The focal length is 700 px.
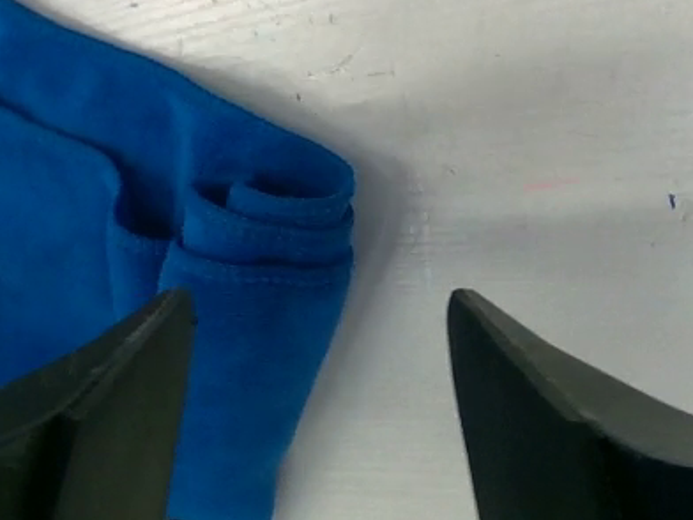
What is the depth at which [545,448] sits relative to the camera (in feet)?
0.302

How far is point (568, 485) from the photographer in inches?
3.30

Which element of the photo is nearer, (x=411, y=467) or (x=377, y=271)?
(x=377, y=271)

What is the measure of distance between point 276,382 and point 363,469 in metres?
0.067

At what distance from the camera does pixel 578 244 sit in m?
0.203

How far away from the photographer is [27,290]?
0.266m

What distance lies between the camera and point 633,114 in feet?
0.613

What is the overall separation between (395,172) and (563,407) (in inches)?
5.32

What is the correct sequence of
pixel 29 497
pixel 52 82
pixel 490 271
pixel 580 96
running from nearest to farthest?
1. pixel 29 497
2. pixel 580 96
3. pixel 490 271
4. pixel 52 82

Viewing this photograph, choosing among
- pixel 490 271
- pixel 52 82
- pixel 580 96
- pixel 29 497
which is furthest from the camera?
pixel 52 82

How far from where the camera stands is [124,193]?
0.750 ft

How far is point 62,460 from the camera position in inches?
3.17

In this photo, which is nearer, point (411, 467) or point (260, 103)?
point (260, 103)

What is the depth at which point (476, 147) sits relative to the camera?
8.03 inches

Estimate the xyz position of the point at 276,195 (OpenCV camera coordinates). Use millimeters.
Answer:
(-21, -19, 208)

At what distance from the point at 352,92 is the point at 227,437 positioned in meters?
0.112

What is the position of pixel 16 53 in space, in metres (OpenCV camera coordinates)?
(-0.117, -0.073, 0.238)

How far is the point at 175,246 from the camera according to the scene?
0.194m

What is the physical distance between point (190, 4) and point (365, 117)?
0.069 metres

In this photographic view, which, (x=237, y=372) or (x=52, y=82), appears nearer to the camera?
(x=237, y=372)

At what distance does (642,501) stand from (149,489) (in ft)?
0.274

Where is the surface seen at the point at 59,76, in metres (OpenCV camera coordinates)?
(-0.100, -0.064, 0.236)

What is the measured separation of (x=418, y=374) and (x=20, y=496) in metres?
0.175
